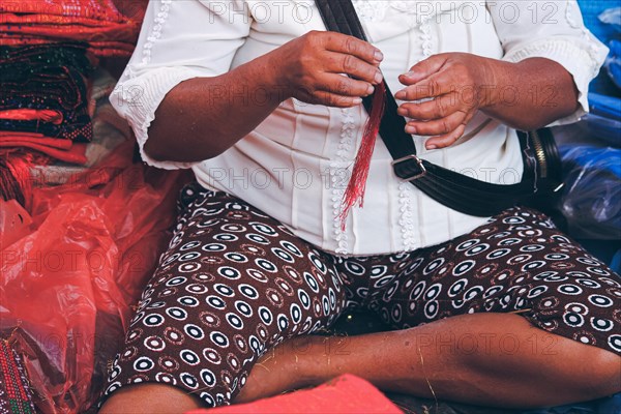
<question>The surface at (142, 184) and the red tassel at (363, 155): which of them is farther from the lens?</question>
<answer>That would be the surface at (142, 184).</answer>
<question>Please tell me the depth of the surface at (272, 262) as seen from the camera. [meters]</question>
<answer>About 1.676 meters from the camera.</answer>
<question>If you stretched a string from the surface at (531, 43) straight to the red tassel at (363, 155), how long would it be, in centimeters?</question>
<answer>31.7 centimeters or so.</answer>
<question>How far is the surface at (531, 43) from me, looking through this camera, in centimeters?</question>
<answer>Roughly 176.3 centimeters.</answer>
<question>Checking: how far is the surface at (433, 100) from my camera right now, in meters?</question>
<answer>The camera is 1.554 meters from the surface at (433, 100).</answer>
